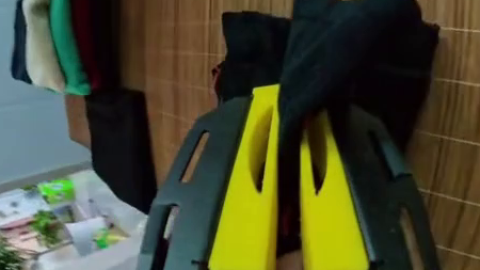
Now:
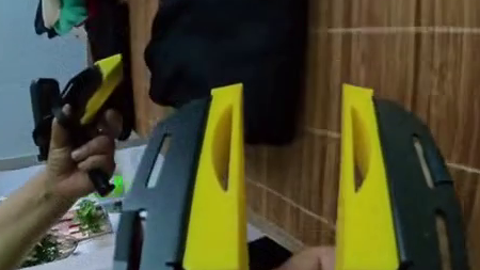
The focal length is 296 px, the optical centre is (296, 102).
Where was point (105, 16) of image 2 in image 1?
[123, 104]
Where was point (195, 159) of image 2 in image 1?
moved
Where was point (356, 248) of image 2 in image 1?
moved
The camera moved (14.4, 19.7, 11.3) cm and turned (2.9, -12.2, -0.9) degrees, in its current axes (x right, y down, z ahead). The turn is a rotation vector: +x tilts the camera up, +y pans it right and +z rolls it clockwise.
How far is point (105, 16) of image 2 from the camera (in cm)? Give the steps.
Same point in image 1: (123, 104)
Lens distortion: too large to triangulate
Depth ≈ 50.1 cm
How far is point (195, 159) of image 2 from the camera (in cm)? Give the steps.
Same point in image 1: it moved, so can't triangulate
Depth ≈ 8.3 cm
